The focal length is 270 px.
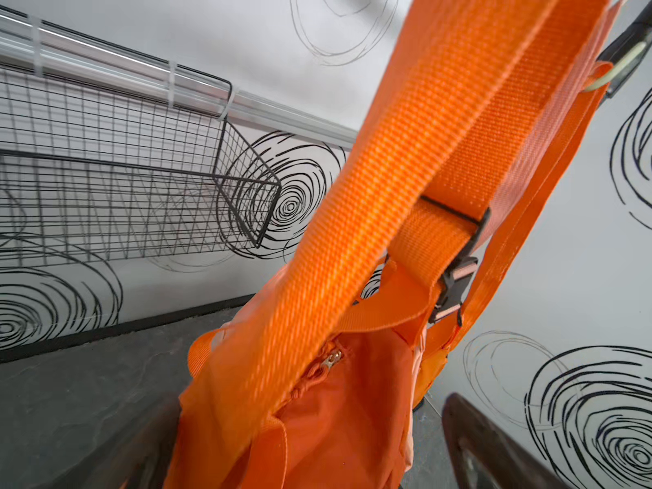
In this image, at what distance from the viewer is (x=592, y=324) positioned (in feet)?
1.752

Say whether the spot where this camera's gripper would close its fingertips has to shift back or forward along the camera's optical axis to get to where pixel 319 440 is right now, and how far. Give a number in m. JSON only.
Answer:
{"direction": "forward", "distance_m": 0.109}

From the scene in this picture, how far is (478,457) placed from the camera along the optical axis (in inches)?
3.07

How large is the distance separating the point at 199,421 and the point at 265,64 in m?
0.426

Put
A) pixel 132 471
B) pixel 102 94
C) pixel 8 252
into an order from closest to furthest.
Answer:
1. pixel 132 471
2. pixel 102 94
3. pixel 8 252

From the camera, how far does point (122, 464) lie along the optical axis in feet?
0.202

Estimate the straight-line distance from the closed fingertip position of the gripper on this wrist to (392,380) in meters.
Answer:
0.113

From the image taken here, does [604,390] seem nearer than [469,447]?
No

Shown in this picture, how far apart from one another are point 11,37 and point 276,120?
0.905ft

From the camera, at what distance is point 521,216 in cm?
28.0

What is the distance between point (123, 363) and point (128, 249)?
0.182 metres

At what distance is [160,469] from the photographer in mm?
79

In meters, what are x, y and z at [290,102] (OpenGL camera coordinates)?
(-0.060, 0.218, -0.449)

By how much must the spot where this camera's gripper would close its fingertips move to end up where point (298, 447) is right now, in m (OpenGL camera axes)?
(-0.015, -0.089, -0.105)

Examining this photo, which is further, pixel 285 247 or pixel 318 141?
pixel 285 247

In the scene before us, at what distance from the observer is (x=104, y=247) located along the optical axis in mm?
413

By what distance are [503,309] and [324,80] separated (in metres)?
0.584

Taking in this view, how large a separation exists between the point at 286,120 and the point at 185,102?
153 millimetres

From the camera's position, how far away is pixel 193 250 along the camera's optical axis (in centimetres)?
52.7

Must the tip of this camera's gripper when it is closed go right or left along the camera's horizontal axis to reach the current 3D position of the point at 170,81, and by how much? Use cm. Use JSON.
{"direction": "left", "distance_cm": 17.0}

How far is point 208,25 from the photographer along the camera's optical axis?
1.046 feet

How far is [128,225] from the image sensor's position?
1.372 ft

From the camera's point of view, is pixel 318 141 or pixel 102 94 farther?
pixel 318 141

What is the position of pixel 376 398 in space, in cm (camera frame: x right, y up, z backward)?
(3.5, -10.4, -19.7)

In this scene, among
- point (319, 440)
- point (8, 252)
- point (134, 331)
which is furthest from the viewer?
point (134, 331)

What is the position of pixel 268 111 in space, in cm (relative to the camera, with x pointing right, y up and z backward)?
(-8.6, 18.3, -40.1)

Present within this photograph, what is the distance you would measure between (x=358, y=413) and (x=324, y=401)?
0.095 feet
